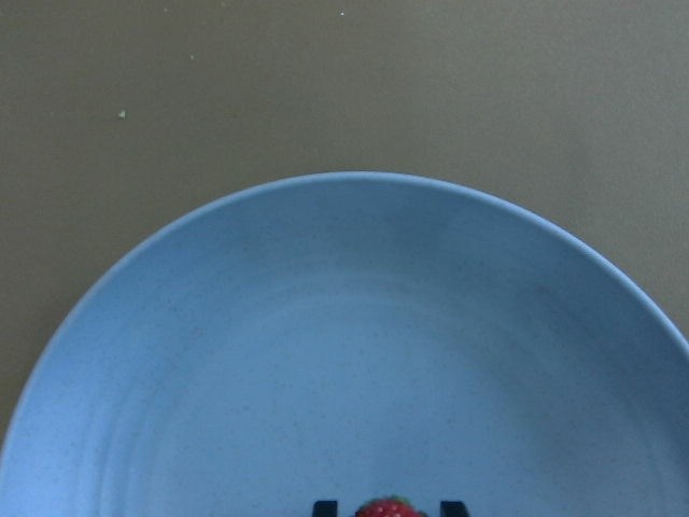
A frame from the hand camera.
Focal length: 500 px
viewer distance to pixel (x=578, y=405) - 6 inches
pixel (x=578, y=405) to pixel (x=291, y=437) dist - 4 inches
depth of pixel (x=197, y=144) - 8 inches
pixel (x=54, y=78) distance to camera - 8 inches
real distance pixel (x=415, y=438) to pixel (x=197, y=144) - 5 inches
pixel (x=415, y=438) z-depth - 7 inches
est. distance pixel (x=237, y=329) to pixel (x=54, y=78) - 5 inches
